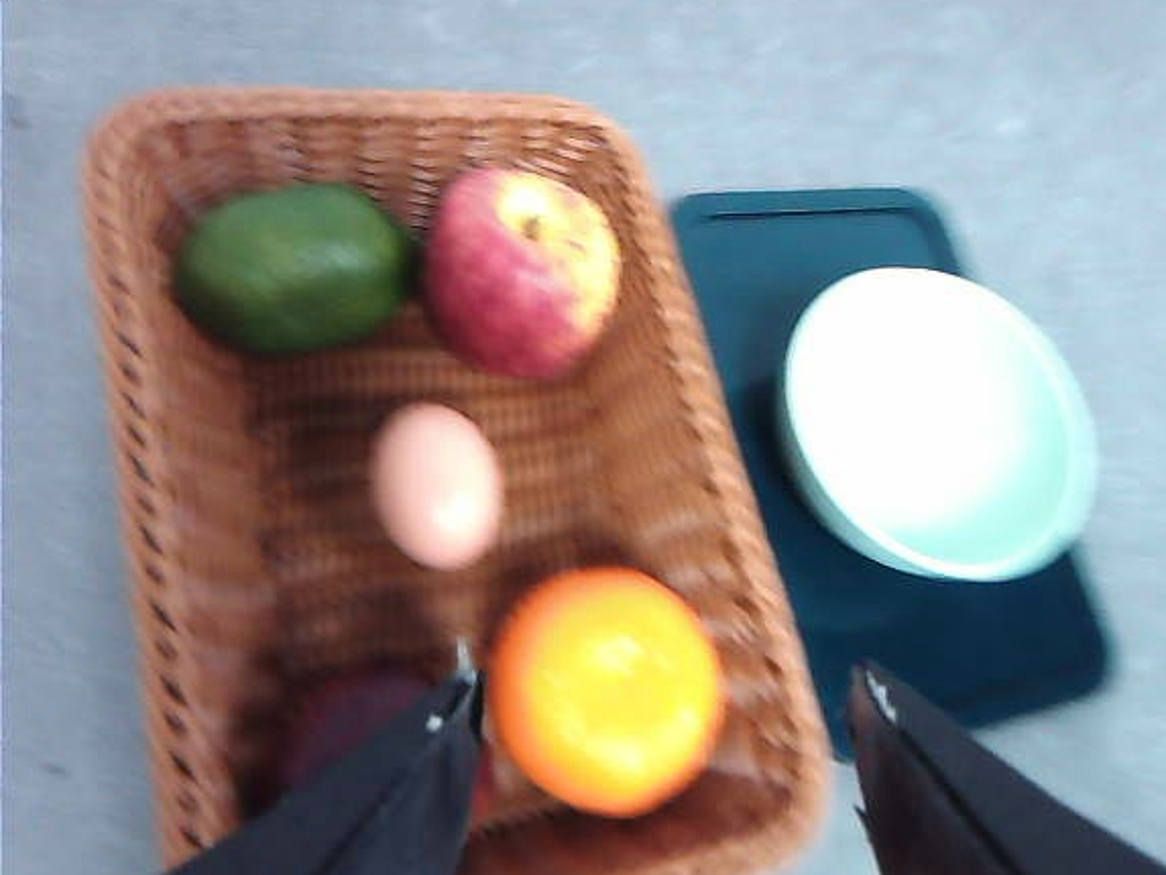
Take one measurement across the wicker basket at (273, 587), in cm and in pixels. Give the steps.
True size ≈ 19.8 cm
Edge pixels: (128, 550), (744, 475)
Apparent size = sqrt((744 - 128)^2 + (550 - 475)^2) = 621 px
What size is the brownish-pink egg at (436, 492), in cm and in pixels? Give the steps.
True size ≈ 5.7 cm
Edge pixels: (436, 405), (436, 566)
Apparent size = 566 - 405 = 161 px
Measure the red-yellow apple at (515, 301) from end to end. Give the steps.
True size ≈ 7.4 cm
Edge pixels: (501, 373), (540, 176)
Apparent size = sqrt((540 - 501)^2 + (373 - 176)^2) = 201 px
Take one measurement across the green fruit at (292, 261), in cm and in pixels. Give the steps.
True size ≈ 5.4 cm
Edge pixels: (278, 190), (310, 348)
Apparent size = sqrt((310 - 278)^2 + (348 - 190)^2) = 161 px
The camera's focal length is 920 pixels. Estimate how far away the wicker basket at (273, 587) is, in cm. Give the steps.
Depth = focal length * true size / apparent size = 920 * 19.8 / 621 = 29.3 cm
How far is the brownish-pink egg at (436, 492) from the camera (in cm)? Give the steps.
Depth = focal length * true size / apparent size = 920 * 5.7 / 161 = 32.6 cm
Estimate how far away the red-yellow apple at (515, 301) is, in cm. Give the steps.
Depth = focal length * true size / apparent size = 920 * 7.4 / 201 = 33.9 cm
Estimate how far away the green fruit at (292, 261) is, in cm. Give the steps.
Depth = focal length * true size / apparent size = 920 * 5.4 / 161 = 30.9 cm
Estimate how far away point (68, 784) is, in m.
0.298
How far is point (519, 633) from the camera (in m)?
0.302
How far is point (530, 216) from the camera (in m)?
0.329
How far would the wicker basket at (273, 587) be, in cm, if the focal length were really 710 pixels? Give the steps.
Depth = focal length * true size / apparent size = 710 * 19.8 / 621 = 22.6 cm
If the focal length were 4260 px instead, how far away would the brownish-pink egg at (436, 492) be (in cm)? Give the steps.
Depth = focal length * true size / apparent size = 4260 * 5.7 / 161 = 150.8 cm
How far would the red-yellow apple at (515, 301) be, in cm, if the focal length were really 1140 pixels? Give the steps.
Depth = focal length * true size / apparent size = 1140 * 7.4 / 201 = 42.0 cm
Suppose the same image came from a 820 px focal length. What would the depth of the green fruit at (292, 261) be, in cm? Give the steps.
Depth = focal length * true size / apparent size = 820 * 5.4 / 161 = 27.5 cm
